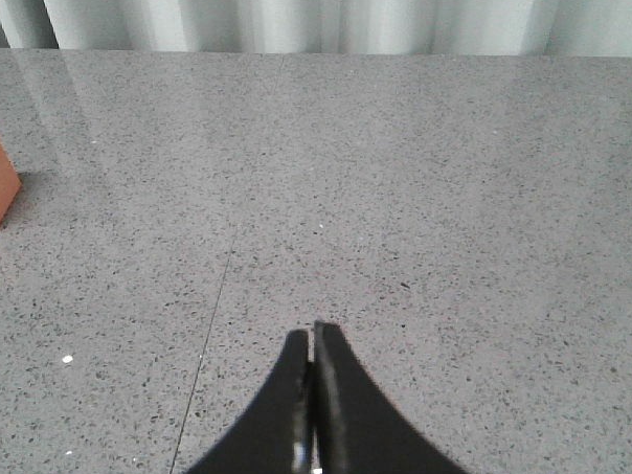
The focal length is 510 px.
- Depth to the spot at (61, 454), please. I need it in centimeters.
- 26.6 cm
- Depth to the spot at (248, 203), please. I need it in centimeters.
- 40.9 cm
- Depth to the spot at (371, 63), please. I need it in centimeters.
- 59.2 cm
- Depth to the spot at (19, 411), please. I need it in centimeters.
- 28.2 cm
- Depth to the spot at (156, 374), please. I need it in centimeters.
- 29.9 cm
- Depth to the spot at (52, 275), please. I need it in centimeters.
- 35.4 cm
